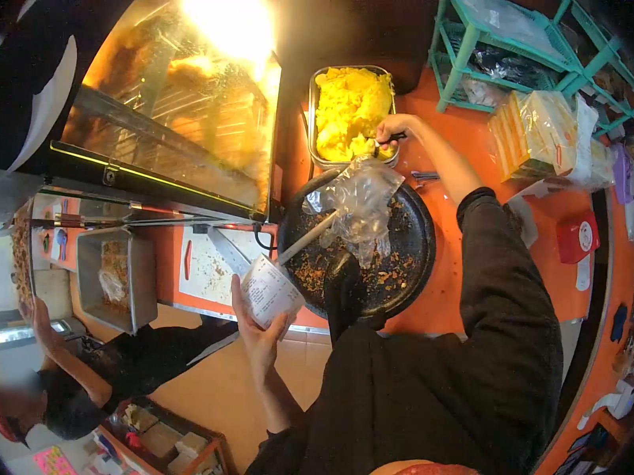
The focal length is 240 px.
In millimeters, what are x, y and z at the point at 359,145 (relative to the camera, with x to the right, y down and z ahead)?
(96, -208, 519)

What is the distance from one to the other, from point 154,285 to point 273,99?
675mm

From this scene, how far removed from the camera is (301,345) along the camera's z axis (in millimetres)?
1390

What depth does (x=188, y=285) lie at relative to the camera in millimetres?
656

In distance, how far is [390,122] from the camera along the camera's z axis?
45.7 centimetres

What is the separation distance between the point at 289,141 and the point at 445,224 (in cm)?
45.2

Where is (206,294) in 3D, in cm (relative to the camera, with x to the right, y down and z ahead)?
(-32.0, 16.3, 63.9)

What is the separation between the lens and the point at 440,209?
0.535m

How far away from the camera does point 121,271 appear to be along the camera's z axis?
71.3 centimetres

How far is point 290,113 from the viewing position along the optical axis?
2.014 ft

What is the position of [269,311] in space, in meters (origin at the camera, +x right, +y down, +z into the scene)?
(-0.069, 0.108, 0.338)

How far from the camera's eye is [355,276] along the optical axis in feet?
1.750

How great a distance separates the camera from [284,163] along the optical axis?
62.2 centimetres

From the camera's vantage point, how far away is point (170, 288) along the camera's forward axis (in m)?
0.672
